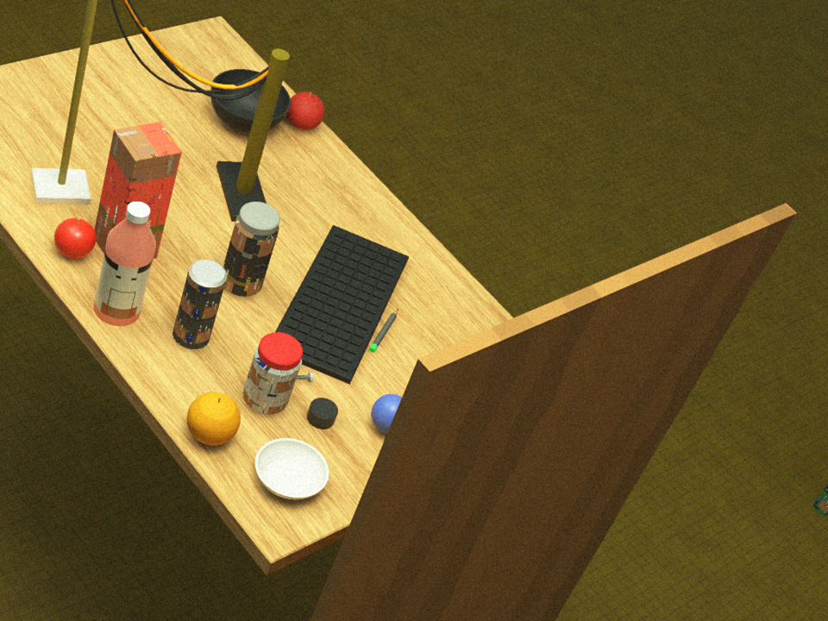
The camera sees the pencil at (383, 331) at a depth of 7.8 feet.
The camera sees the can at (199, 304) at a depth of 7.2 feet.
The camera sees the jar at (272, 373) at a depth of 7.1 feet.
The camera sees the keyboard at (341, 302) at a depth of 7.9 feet.
